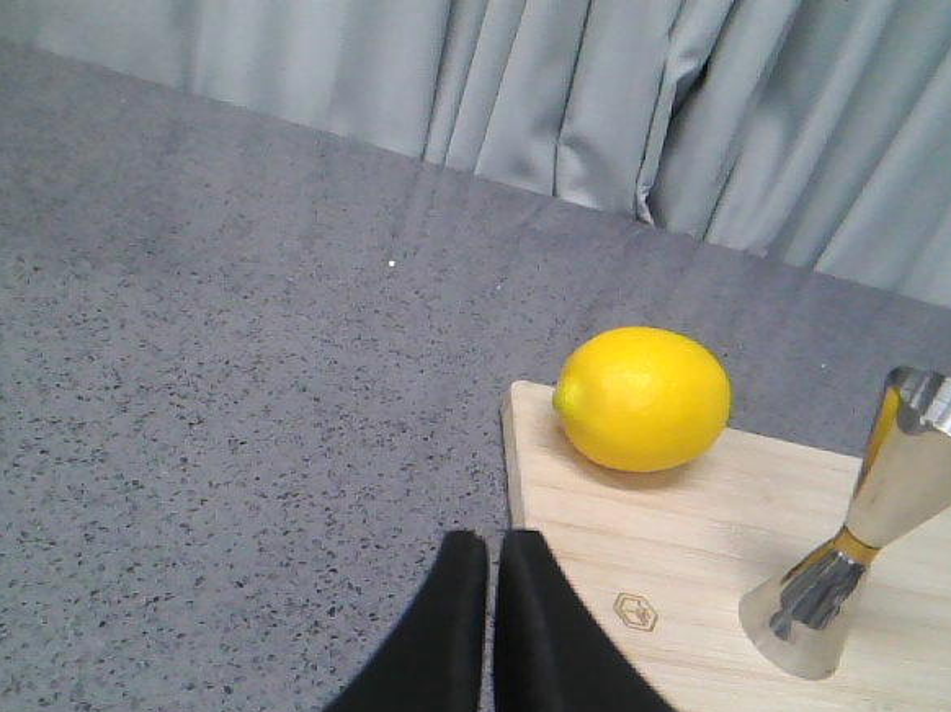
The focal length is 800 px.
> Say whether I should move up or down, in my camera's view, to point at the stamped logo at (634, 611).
Down
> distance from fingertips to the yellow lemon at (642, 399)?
22.8 centimetres
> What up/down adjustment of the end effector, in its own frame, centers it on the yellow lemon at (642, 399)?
Down 6.1 centimetres
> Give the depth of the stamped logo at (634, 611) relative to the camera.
30.5 centimetres
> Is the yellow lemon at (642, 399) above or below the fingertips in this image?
Above
